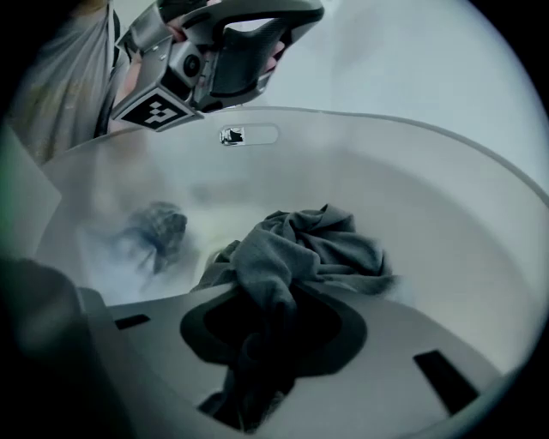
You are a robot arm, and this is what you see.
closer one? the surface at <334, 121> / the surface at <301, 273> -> The surface at <301, 273>
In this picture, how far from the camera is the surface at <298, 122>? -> Roughly 38.1 centimeters
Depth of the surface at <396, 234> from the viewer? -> Roughly 34.2 centimeters
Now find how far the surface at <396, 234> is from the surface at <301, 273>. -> Roughly 45.8 centimeters
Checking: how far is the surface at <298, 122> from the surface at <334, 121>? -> Roughly 15.4 centimeters
